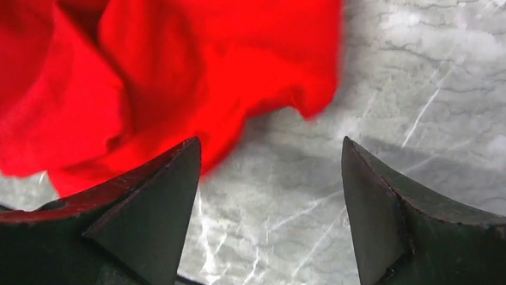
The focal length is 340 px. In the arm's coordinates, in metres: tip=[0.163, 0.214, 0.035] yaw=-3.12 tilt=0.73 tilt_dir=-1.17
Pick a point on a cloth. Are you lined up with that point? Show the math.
Cloth: at (163, 21)
Spot straight below the gripper: (288, 131)
Error right in the image ≈ -0.067 m
Error up in the image ≈ 0.055 m
Image right, in the arm's axes = (cos(yaw), sin(yaw)) = (cos(-3.12), sin(-3.12)) = (-1.000, -0.022)
Image up, in the arm's axes = (-sin(yaw), cos(yaw)) = (0.022, -1.000)
Move = error right * image right + error up * image up = -0.067 * (-1.000, -0.022) + 0.055 * (0.022, -1.000) = (0.068, -0.054) m
Goal = tip + move = (0.163, 0.214) + (0.068, -0.054) = (0.231, 0.160) m
Length of the move = sqrt(0.068^2 + (-0.054)^2) = 0.087 m
Lined up (within 0.02 m)? 0.087 >= 0.02, so no
